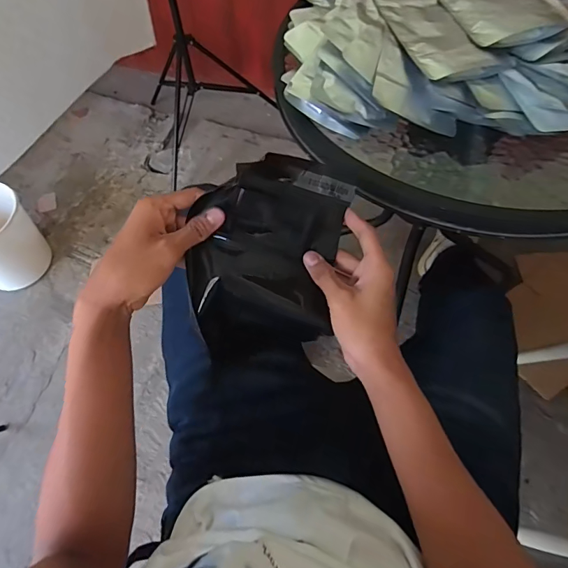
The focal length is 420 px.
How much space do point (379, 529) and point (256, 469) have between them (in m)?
0.13

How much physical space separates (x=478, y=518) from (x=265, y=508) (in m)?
0.18

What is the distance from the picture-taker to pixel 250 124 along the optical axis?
1.63 meters

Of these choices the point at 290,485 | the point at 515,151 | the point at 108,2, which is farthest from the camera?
the point at 108,2

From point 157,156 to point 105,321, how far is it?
1.28m

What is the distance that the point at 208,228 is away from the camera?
39.2cm

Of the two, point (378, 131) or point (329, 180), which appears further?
point (378, 131)

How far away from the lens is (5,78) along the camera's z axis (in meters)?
0.81

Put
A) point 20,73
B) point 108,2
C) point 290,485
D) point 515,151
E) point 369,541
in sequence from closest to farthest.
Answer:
point 369,541 → point 290,485 → point 515,151 → point 20,73 → point 108,2

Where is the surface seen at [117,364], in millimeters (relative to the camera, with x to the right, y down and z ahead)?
(-155, 74, 381)

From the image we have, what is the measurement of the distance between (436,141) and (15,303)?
1.18 m

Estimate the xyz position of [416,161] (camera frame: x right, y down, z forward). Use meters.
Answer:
(0.158, -0.148, 0.505)

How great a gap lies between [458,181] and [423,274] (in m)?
0.70

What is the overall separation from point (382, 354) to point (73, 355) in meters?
0.27

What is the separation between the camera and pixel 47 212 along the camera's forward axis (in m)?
1.34

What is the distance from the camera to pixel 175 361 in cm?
52.0

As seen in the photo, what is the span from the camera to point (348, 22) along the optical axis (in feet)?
1.75

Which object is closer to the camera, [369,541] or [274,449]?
[369,541]

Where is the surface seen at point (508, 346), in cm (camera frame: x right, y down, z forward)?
(34.0, 9.2, 65.9)

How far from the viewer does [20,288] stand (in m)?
1.18

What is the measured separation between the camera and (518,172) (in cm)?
49.3

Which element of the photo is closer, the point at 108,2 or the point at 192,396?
the point at 192,396

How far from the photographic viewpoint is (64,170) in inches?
55.45
